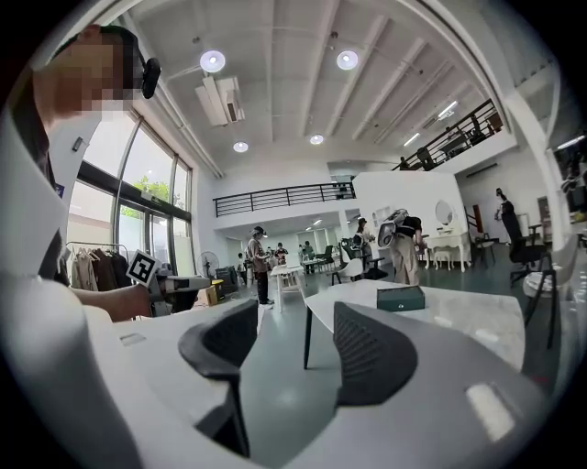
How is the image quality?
The image is bright but somewhat soft, with strong fisheye distortion and dark corners.
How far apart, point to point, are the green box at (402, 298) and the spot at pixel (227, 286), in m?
About 4.98 m.
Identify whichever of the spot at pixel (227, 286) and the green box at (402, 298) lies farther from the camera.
The spot at pixel (227, 286) is further.
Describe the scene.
A wide fisheye view shows a bright, high-ceilinged indoor space with white tables, large windows on the left and an upper level with black railings. Several people are standing around the room, and a person with a blurred face is close to the camera at the upper left. Two black gripper fingers reach into the view from the bottom.
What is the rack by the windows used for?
It is used for hanging clothes.
